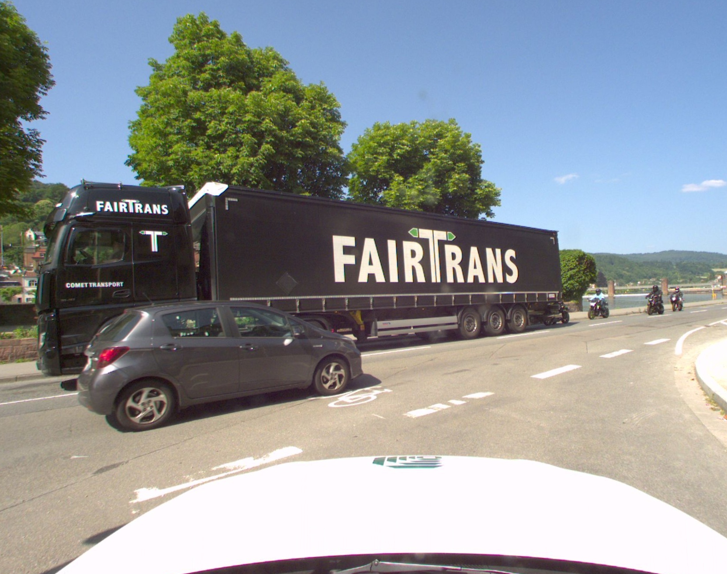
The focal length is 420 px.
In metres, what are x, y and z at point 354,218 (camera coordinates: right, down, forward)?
(-0.20, -1.81, 11.47)

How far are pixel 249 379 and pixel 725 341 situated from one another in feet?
37.7

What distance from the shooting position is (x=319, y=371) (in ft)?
21.3

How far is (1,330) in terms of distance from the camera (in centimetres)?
1615

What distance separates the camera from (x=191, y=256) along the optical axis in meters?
9.30

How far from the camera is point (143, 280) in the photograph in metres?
8.68

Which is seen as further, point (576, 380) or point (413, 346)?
point (413, 346)

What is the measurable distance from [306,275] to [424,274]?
3.98m

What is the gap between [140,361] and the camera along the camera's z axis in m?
5.20

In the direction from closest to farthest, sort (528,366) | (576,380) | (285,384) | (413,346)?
(285,384)
(576,380)
(528,366)
(413,346)

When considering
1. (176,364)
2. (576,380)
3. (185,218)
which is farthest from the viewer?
(185,218)

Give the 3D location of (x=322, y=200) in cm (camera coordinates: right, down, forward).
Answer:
(-99, -217, 1093)

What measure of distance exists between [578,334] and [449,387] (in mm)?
8880

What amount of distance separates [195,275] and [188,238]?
789 millimetres

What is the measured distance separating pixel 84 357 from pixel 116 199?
4.68 meters

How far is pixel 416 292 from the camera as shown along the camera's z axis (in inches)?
492

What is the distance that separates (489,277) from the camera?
14.4m

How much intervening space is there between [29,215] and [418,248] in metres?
13.6

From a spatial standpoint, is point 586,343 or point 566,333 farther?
point 566,333

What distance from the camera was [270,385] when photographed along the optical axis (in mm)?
6069

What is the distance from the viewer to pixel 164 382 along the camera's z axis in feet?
17.6

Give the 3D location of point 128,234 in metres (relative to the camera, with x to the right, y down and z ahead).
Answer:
(-4.53, -1.00, 8.73)

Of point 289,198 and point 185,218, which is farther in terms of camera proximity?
point 289,198
